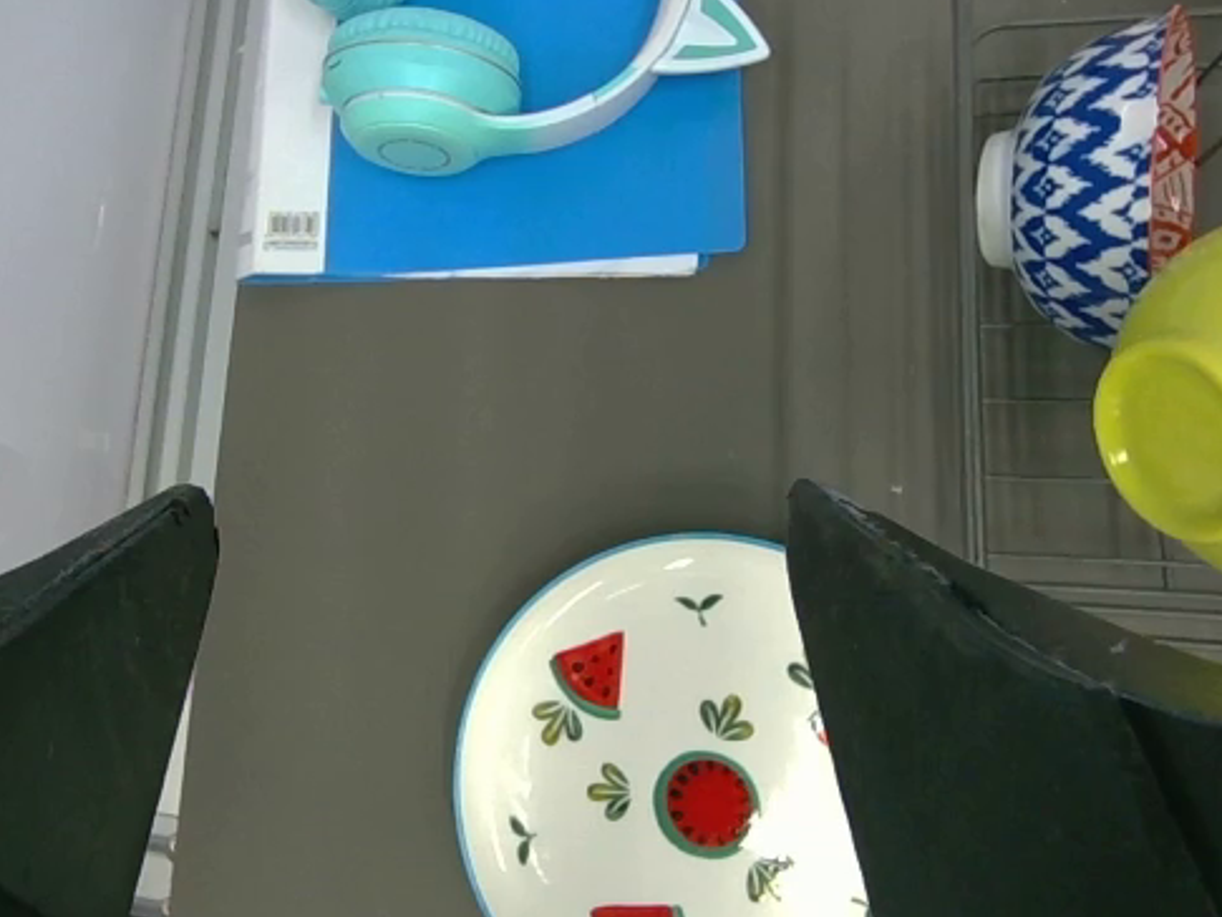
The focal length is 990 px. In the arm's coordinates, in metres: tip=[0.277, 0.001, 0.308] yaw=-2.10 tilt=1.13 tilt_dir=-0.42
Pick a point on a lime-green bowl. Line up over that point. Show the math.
Lime-green bowl: pixel (1198, 404)
Where the gripper would land: (664, 581)
Offset right in the picture ≈ 0.144 m
Offset up in the picture ≈ 0.033 m
Picture right, in the arm's axes = (cos(yaw), sin(yaw)) = (cos(-2.10), sin(-2.10)) = (-0.505, -0.863)
Picture up, in the arm's axes = (-sin(yaw), cos(yaw)) = (0.863, -0.505)
Move = offset right · picture right + offset up · picture up = 0.144 · (-0.505, -0.863) + 0.033 · (0.863, -0.505) = (-0.044, -0.141) m
Target = tip + move = (0.277, 0.001) + (-0.044, -0.141) = (0.233, -0.140) m
Distance to move = √((-0.044)² + (-0.141)²) = 0.148 m
Lined up before the move (within 0.02 m)? 0.148 ≥ 0.02, so no
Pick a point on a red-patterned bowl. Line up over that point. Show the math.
Red-patterned bowl: pixel (1087, 172)
Where the gripper would land: (664, 581)
Offset right in the picture ≈ 0.143 m
Offset up in the picture ≈ 0.114 m
Picture right, in the arm's axes = (cos(yaw), sin(yaw)) = (cos(-2.10), sin(-2.10)) = (-0.505, -0.863)
Picture up, in the arm's axes = (-sin(yaw), cos(yaw)) = (0.863, -0.505)
Move = offset right · picture right + offset up · picture up = 0.143 · (-0.505, -0.863) + 0.114 · (0.863, -0.505) = (0.026, -0.181) m
Target = tip + move = (0.277, 0.001) + (0.026, -0.181) = (0.303, -0.180) m
Distance to move = √(0.026² + (-0.181)²) = 0.183 m
Lined up before the move (within 0.02 m)? 0.183 ≥ 0.02, so no
